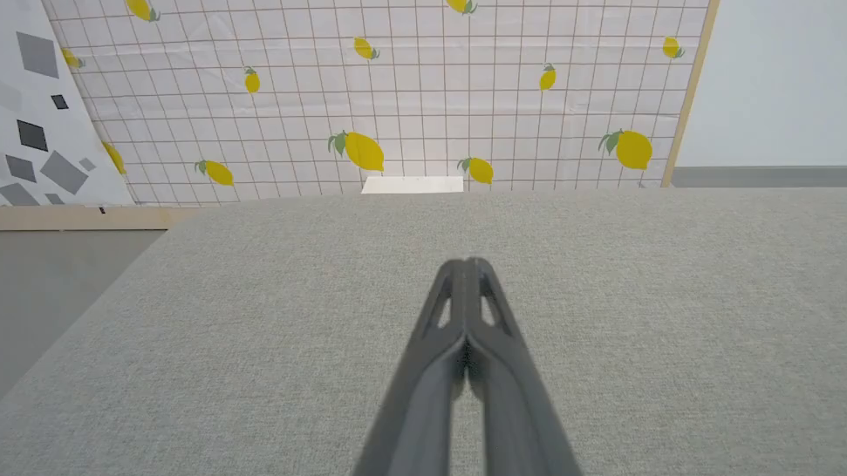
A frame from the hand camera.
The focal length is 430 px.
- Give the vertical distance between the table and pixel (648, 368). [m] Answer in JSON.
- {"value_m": 0.000}
